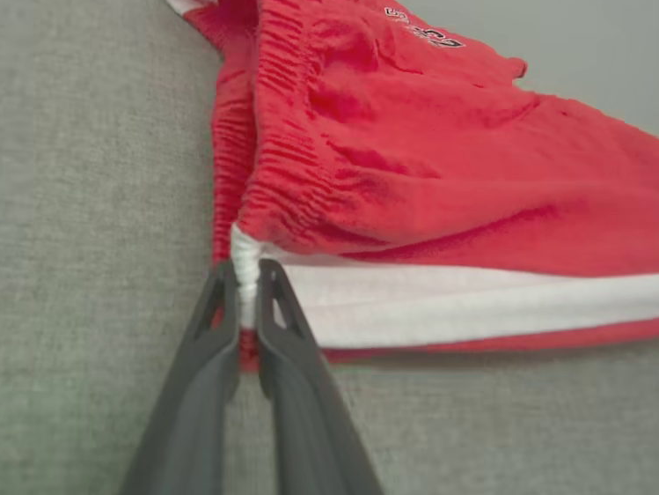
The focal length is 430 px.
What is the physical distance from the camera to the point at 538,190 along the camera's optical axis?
0.632 feet

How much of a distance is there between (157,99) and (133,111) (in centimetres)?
1.2

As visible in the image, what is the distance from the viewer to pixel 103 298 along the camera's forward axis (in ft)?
0.325

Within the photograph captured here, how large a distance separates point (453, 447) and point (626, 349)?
0.106 metres

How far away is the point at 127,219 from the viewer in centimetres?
11.4

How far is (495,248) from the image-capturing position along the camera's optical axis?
0.560 ft

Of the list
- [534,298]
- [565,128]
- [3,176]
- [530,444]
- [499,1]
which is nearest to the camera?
[3,176]

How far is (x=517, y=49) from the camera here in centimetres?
73.1

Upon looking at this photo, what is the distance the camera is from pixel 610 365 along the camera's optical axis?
0.177 metres

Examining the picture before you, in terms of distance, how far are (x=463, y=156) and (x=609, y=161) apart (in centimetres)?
10.5

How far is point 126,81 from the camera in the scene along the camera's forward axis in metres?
0.147

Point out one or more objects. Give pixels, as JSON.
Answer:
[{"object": "shorts", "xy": [399, 159]}]

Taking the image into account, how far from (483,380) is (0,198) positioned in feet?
0.490

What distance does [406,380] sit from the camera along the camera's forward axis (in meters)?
0.129

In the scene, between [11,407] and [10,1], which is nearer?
[11,407]

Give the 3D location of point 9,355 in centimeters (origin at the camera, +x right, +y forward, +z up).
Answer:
(-6.8, 8.2, -2.3)

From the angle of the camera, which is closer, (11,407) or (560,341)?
(11,407)

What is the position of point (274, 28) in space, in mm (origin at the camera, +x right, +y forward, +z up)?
(-17, 138, 72)
